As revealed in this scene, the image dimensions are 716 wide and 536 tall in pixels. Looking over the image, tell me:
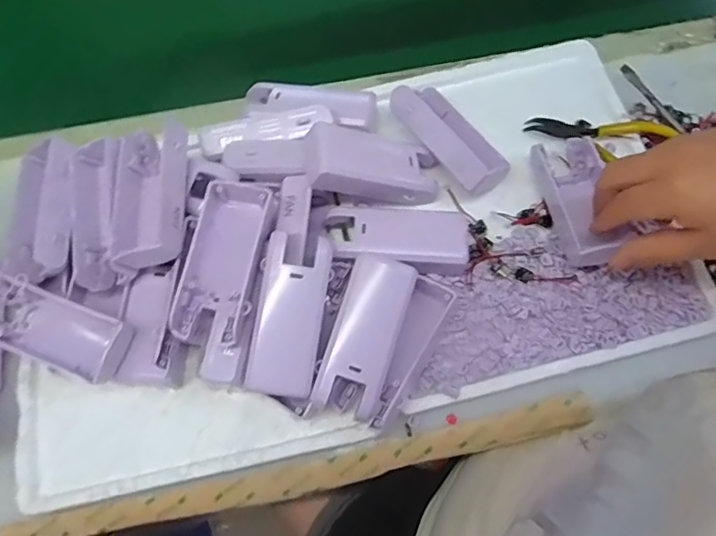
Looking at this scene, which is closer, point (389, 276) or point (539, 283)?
point (389, 276)

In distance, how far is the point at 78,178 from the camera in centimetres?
41.2

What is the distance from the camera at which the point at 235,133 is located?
41.6cm

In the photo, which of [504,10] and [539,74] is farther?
[504,10]

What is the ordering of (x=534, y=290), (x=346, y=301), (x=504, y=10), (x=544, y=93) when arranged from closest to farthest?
(x=346, y=301) → (x=534, y=290) → (x=544, y=93) → (x=504, y=10)

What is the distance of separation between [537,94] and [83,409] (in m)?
0.444

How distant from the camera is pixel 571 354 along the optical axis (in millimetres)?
389

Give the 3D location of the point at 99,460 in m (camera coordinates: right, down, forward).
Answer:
(-0.181, 0.135, 0.378)

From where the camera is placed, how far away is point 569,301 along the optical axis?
1.321 ft

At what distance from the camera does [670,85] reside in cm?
49.9

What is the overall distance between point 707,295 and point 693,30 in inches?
11.11

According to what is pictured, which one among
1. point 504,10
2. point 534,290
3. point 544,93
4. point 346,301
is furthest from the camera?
point 504,10

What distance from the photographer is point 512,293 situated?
406 millimetres

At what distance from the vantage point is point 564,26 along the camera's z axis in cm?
56.0

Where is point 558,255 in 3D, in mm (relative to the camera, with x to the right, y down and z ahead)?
(153, -9, 413)

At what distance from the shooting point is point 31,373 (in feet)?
1.300

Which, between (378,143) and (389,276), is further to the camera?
(378,143)

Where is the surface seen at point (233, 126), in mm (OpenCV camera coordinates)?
(-96, -109, 416)

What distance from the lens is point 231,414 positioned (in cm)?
39.3

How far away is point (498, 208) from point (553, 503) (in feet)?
0.760

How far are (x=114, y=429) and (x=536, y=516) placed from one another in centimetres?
28.9

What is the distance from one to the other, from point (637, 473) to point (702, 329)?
0.181 metres

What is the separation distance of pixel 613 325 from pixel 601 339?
0.043ft
